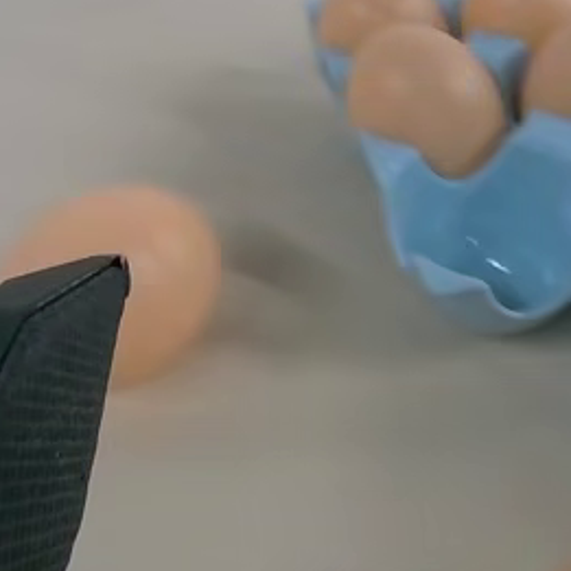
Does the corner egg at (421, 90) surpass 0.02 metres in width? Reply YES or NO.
YES
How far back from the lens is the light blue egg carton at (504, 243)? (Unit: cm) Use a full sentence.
Looking through the camera, the light blue egg carton at (504, 243) is about 21.0 centimetres away.
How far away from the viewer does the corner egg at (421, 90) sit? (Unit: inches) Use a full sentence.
The z-distance from the camera to the corner egg at (421, 90) is 8.4 inches.
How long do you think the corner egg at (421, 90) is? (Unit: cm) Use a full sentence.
Along its longest axis, the corner egg at (421, 90) measures 4.3 centimetres.
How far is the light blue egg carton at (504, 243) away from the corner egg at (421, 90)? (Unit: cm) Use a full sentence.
The distance separating the light blue egg carton at (504, 243) and the corner egg at (421, 90) is roughly 4.3 centimetres.
